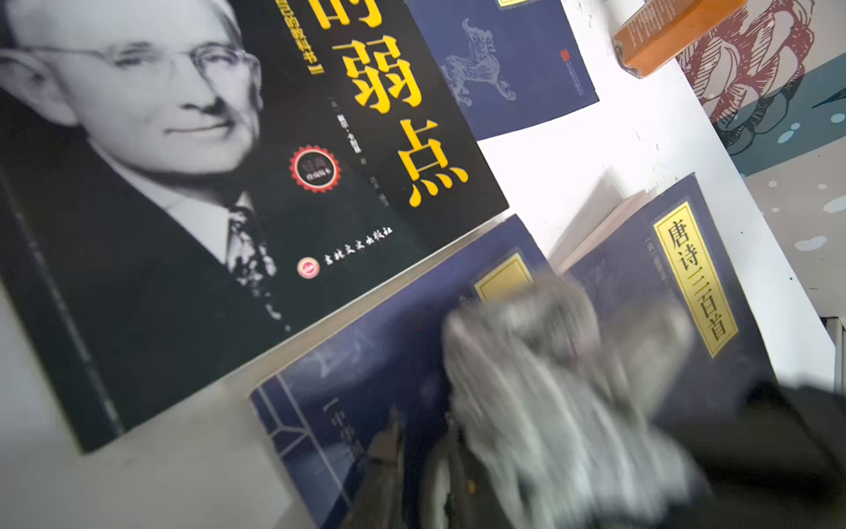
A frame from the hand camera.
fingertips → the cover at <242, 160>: 9.8 centimetres
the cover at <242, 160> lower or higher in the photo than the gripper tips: higher
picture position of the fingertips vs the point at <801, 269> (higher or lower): lower
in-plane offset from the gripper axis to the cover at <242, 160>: left: 5.6 centimetres and up: 7.2 centimetres
